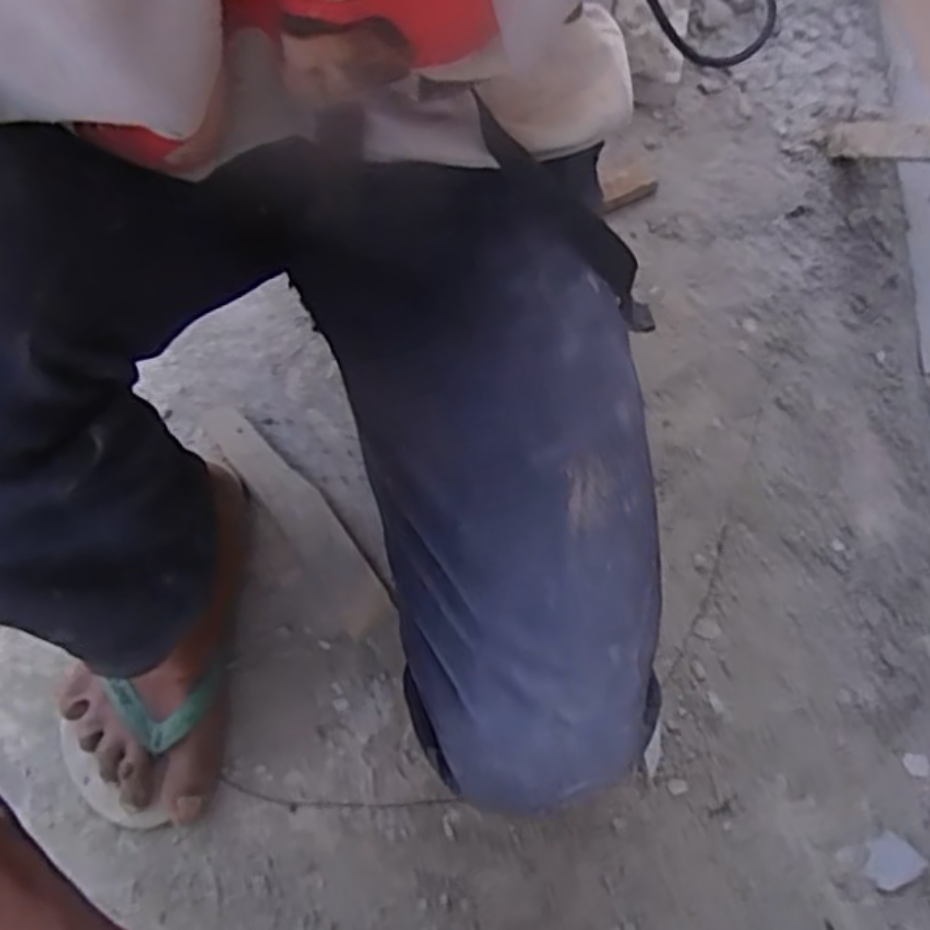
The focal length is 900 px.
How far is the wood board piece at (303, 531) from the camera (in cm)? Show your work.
Edges: (224, 408), (375, 625)
Physical span: about 20.5 cm
Apparent span = sqrt((375 - 224)^2 + (625 - 408)^2) = 264 px
Distance = focal length * physical span / apparent span = 900 * 20.5 / 264 = 69.9 cm
